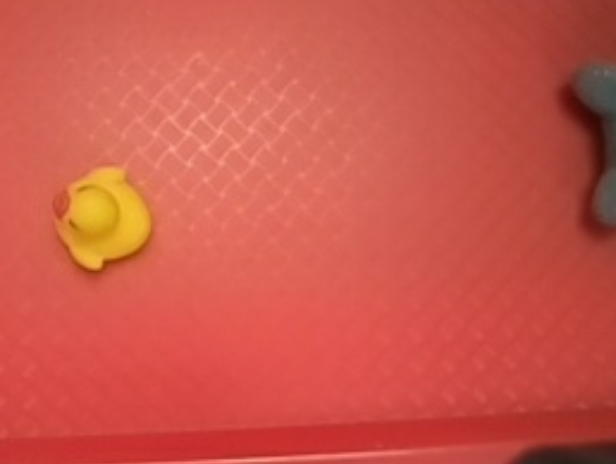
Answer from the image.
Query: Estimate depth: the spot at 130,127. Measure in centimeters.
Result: 28.6 centimeters
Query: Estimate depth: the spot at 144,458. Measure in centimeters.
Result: 26.1 centimeters
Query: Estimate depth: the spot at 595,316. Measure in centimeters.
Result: 30.2 centimeters
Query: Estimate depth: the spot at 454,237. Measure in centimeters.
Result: 29.8 centimeters
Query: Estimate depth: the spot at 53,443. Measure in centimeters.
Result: 26.5 centimeters
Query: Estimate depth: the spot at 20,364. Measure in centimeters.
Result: 26.9 centimeters
